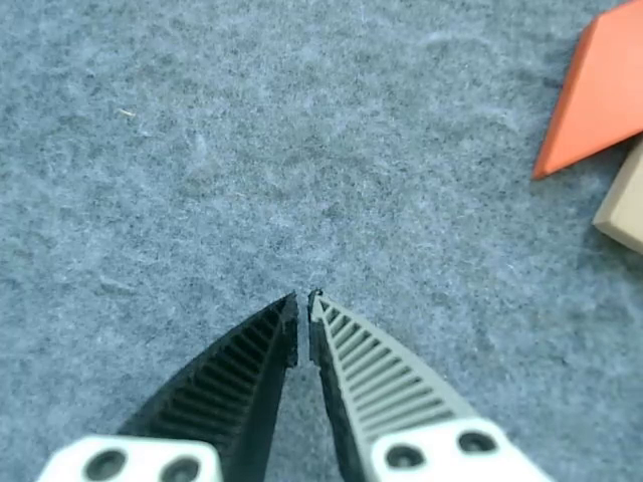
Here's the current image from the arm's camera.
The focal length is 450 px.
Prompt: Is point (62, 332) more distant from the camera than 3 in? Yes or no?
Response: yes

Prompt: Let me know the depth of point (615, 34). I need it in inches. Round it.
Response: 5 in

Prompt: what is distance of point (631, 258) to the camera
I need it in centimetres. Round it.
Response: 13 cm

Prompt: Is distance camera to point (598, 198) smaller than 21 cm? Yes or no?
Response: yes

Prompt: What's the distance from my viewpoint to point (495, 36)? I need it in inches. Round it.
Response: 5 in

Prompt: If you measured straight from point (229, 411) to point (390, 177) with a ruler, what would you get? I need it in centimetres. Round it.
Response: 8 cm

